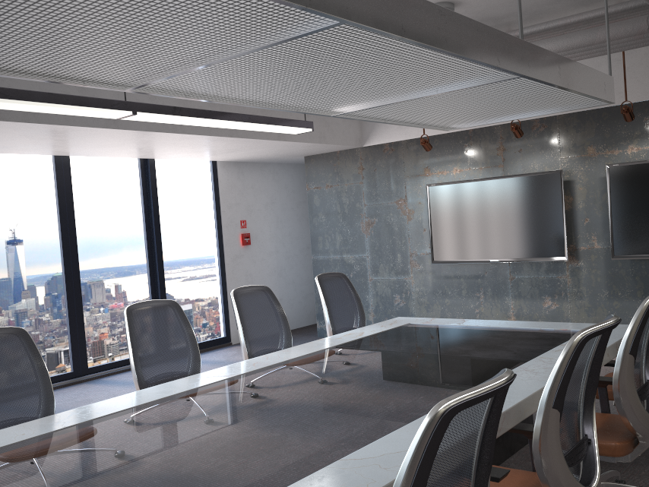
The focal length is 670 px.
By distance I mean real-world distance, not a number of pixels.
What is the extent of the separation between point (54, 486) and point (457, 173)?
6.42 meters

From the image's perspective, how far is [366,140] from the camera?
344 inches

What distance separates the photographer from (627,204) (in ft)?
22.0

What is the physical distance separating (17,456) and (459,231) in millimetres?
5995

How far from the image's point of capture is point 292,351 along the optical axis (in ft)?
14.6

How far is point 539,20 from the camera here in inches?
255

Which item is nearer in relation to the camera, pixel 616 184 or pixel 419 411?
pixel 419 411

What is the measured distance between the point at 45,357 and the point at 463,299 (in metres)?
4.80

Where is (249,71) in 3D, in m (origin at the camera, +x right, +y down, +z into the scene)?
(-0.35, -0.81, 3.15)

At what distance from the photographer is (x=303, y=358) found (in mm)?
4214

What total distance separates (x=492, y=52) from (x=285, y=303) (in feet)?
23.9

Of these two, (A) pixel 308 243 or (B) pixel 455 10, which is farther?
(A) pixel 308 243

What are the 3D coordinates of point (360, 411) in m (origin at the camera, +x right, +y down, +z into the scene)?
(0.16, 0.73, 2.94)

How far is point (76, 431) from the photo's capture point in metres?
2.94

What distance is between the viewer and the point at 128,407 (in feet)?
10.7

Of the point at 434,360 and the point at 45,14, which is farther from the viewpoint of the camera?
the point at 434,360

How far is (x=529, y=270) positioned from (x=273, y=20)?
18.8 feet

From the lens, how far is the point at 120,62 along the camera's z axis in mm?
2821

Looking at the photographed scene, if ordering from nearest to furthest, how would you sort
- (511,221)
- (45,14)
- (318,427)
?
1. (45,14)
2. (318,427)
3. (511,221)

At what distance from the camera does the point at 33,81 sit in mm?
5290

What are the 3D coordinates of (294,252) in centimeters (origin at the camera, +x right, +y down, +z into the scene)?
(-47, 14, 1046)

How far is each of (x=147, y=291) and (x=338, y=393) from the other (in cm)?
560

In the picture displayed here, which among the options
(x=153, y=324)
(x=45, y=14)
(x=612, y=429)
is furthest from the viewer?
(x=153, y=324)
